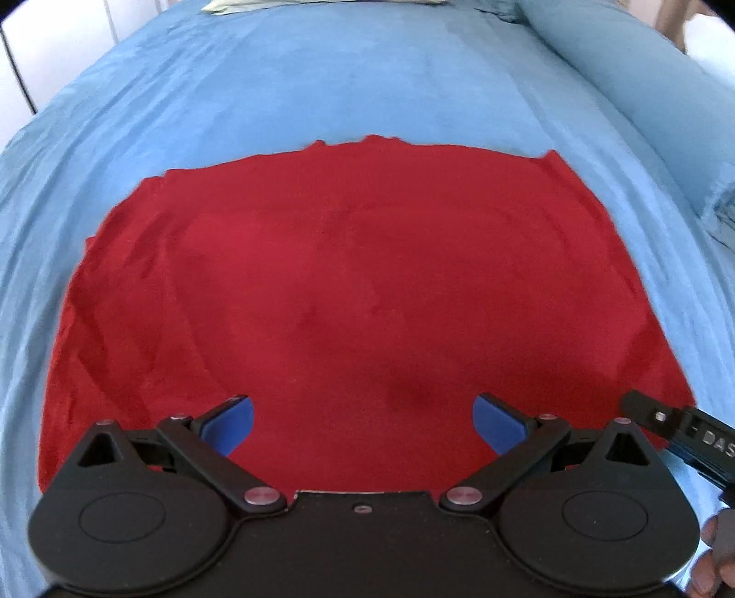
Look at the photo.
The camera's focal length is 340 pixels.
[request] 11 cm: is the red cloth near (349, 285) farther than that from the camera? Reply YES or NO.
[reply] YES
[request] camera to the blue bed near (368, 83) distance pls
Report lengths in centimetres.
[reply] 34.1 cm
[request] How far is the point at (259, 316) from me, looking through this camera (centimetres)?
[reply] 19.0 cm
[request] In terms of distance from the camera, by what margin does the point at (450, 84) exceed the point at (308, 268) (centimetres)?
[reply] 14.9 cm
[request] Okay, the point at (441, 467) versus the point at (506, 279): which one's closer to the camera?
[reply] the point at (441, 467)
